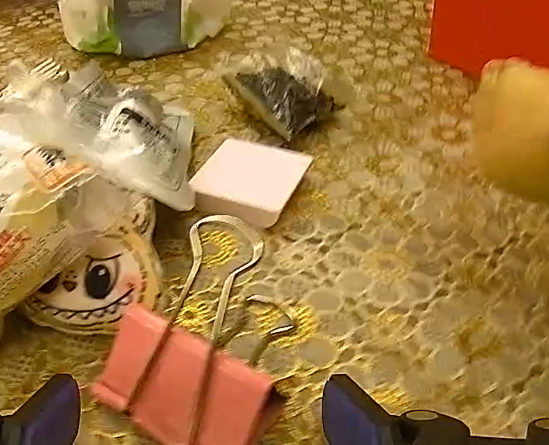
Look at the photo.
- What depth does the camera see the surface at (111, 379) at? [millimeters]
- Close to 159 millimeters.
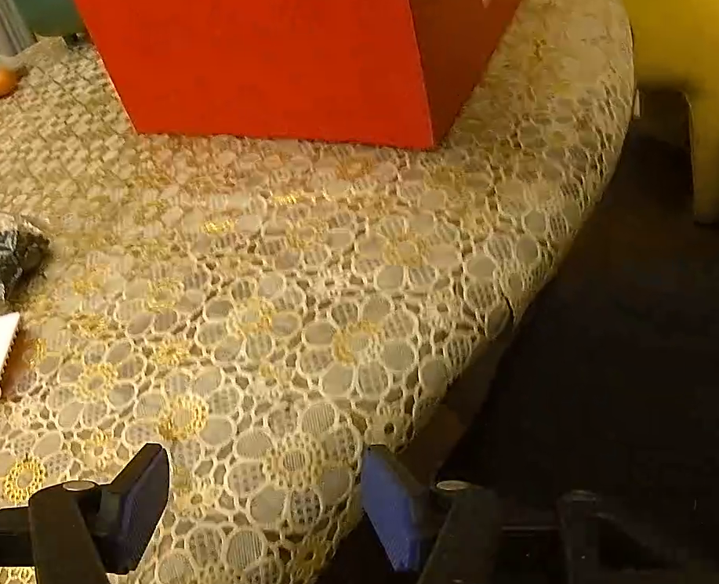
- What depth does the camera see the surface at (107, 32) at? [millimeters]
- Close to 295 millimeters.
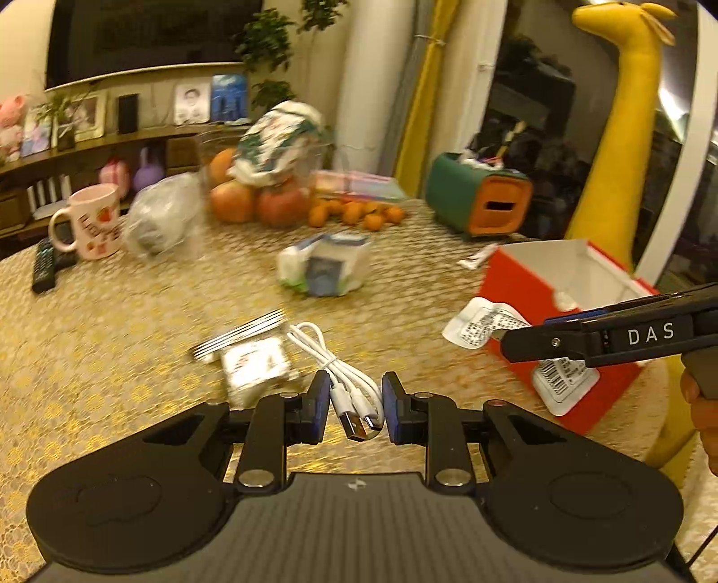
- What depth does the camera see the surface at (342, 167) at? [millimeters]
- Close to 1736 millimeters.
